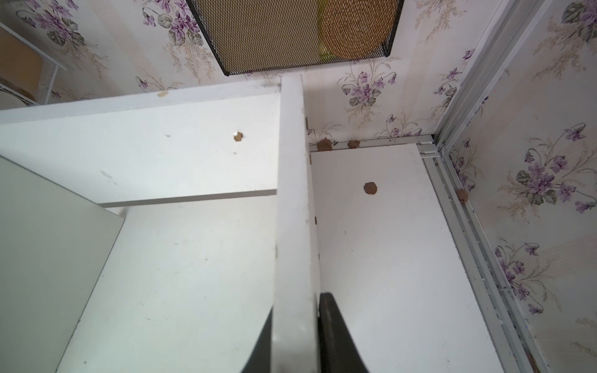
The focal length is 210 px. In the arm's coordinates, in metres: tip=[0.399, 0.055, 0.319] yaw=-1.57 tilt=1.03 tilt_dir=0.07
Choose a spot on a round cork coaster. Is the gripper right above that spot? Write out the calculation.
Round cork coaster: pixel (357, 22)
Going straight down, the gripper lands at: (301, 304)
Gap right in the picture ≈ 0.070 m
Gap up in the picture ≈ 0.318 m
Picture right, in the arm's axes = (cos(yaw), sin(yaw)) = (cos(-1.57), sin(-1.57)) = (0.001, -1.000)
Picture up, in the arm's axes = (-sin(yaw), cos(yaw)) = (1.000, 0.001)
Move = gap right * picture right + gap up * picture up = 0.070 * (0.001, -1.000) + 0.318 * (1.000, 0.001) = (0.318, -0.070) m
Goal = tip + move = (0.399, 0.055) + (0.318, -0.070) = (0.717, -0.015) m
Length of the move = sqrt(0.318^2 + (-0.070)^2) = 0.326 m
Lined up (within 0.02 m)? 0.326 >= 0.02, so no
